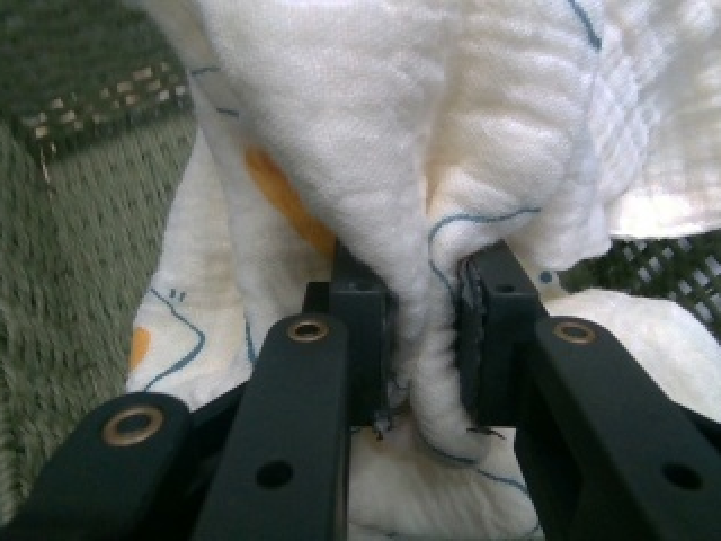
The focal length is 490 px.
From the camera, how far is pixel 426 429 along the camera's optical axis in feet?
0.315

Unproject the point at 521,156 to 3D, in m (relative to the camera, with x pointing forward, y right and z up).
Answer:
(0.085, 0.028, 0.020)

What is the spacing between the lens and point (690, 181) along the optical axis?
0.124 m

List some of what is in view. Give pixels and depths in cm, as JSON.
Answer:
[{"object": "basket", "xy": [39, 260], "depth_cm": 24.3}, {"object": "cloth", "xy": [444, 145], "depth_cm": 8.9}]

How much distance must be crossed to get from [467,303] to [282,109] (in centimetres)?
4.6

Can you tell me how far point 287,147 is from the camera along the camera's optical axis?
0.080 meters

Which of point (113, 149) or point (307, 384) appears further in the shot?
point (113, 149)

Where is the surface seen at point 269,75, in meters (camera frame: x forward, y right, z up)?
(0.075, -0.014, 0.030)

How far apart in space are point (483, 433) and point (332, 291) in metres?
0.044

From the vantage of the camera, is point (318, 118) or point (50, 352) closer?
point (318, 118)

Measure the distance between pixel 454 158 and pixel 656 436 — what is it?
5.5cm

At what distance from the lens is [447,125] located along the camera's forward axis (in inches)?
3.45

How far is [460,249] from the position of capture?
9.1 centimetres

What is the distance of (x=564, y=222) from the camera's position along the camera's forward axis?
11.0cm

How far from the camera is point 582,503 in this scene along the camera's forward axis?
0.058 m

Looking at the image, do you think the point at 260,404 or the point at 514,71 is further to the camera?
the point at 514,71

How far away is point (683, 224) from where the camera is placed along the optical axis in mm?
121
